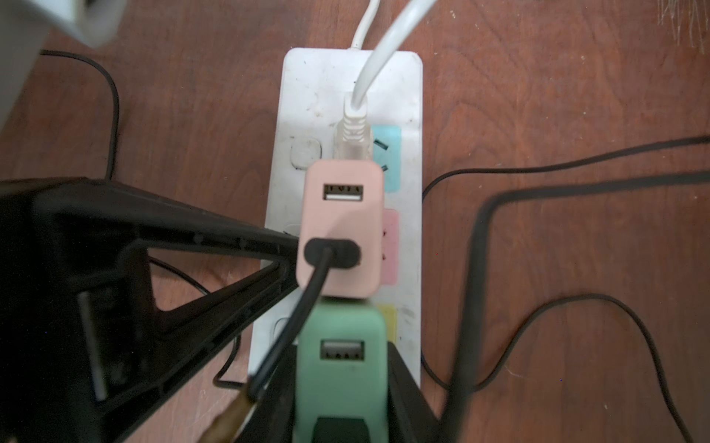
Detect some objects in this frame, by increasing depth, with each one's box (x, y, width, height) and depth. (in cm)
- pink USB charger: [296, 160, 88, 139]; 7.9 cm
- black cable: [437, 171, 273, 272]; 13.3 cm
- white power strip: [248, 48, 175, 336]; 13.5 cm
- black cable: [213, 335, 31, 55]; 13.5 cm

